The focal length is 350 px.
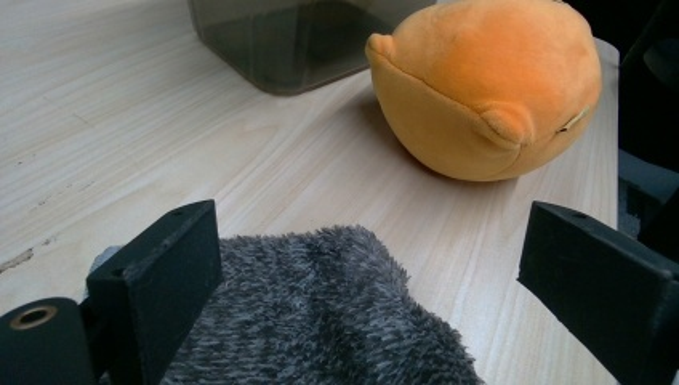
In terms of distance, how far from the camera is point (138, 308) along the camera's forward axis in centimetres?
6.1

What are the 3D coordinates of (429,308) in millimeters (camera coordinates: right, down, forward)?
(46, 59, 176)

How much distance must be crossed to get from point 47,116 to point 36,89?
0.030 m

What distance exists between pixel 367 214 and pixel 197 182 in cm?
10.1

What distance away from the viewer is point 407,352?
0.361 feet

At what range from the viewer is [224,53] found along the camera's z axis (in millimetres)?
275

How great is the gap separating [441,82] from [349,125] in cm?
9.0

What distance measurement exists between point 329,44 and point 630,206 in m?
1.550

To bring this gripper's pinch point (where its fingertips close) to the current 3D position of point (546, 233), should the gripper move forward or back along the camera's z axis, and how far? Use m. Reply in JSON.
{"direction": "back", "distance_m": 0.029}

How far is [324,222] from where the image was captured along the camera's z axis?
198 mm

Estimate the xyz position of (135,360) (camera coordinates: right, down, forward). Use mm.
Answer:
(-37, 30, 63)

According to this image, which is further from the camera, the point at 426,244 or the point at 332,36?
the point at 332,36

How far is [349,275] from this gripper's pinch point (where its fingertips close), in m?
0.038

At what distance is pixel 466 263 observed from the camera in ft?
0.647

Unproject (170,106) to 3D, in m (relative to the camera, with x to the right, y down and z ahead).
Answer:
(-0.116, -0.059, 0.237)

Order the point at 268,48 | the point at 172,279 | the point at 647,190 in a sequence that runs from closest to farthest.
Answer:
1. the point at 172,279
2. the point at 268,48
3. the point at 647,190

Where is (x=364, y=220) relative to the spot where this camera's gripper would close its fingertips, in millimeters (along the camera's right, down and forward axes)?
(5, 9, 91)

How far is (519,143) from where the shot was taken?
0.173m

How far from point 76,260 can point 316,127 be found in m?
0.160

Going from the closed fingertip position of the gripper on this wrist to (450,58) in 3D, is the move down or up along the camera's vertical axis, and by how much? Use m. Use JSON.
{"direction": "up", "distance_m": 0.076}

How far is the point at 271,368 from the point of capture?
0.400 feet

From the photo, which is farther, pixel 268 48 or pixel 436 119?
pixel 268 48

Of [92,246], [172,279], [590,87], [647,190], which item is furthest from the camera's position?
[647,190]

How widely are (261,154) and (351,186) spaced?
0.061m

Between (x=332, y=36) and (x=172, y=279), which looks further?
(x=332, y=36)

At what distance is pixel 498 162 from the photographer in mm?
191

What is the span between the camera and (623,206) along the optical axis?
131.0 cm
